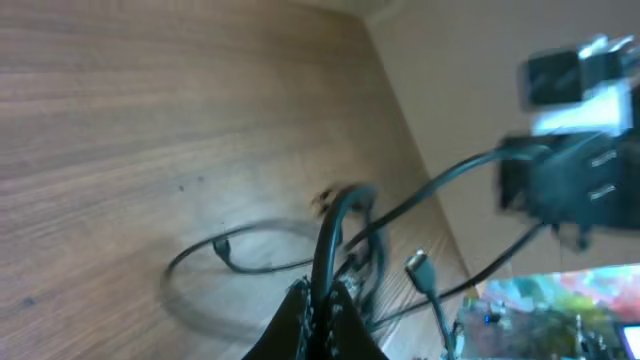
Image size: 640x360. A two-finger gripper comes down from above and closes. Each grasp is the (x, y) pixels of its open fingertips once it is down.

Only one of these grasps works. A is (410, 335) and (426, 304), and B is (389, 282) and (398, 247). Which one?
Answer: B

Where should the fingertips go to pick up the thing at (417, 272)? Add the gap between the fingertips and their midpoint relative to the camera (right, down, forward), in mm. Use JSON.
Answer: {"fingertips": [[400, 308], [411, 255]], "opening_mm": 65, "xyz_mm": [89, 103, 337]}

